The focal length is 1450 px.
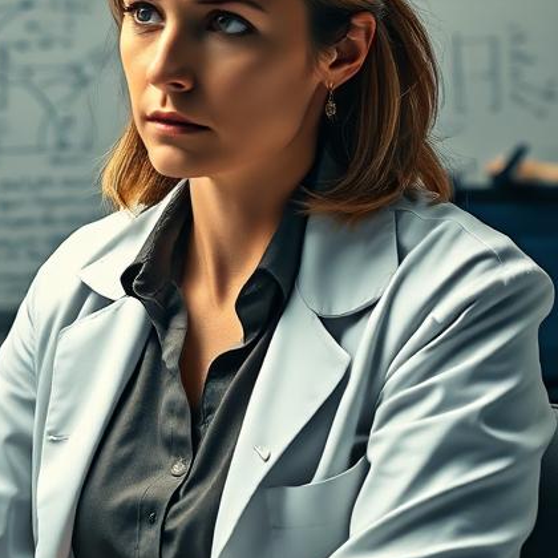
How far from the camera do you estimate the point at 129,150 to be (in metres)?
1.62

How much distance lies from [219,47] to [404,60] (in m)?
0.25

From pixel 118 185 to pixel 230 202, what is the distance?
188 mm

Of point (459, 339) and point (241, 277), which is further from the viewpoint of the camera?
point (241, 277)

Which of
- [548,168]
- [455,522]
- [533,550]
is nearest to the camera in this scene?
[455,522]

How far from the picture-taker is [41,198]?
290 centimetres

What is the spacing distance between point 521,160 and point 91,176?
85cm

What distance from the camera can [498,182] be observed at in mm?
2727

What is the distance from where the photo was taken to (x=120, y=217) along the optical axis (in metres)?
1.62

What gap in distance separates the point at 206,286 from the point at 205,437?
19 centimetres

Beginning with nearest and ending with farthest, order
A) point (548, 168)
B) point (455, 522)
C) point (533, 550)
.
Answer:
point (455, 522), point (533, 550), point (548, 168)

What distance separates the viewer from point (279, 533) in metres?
1.29

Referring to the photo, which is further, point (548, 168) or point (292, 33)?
point (548, 168)

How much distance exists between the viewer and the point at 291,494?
128 centimetres

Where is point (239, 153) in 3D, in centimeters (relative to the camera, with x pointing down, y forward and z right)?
(-12, 136, -4)

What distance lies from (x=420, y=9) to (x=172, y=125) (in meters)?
1.64

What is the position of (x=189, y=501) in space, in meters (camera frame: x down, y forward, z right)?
(0.21, 1.36, -0.08)

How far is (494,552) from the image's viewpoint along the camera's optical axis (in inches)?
45.9

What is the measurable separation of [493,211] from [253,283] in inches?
53.8

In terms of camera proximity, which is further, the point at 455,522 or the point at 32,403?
the point at 32,403

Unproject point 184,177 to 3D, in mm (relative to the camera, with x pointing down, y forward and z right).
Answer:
(-99, 1407, -92)

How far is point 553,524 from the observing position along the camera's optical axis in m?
1.41

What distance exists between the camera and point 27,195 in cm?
290
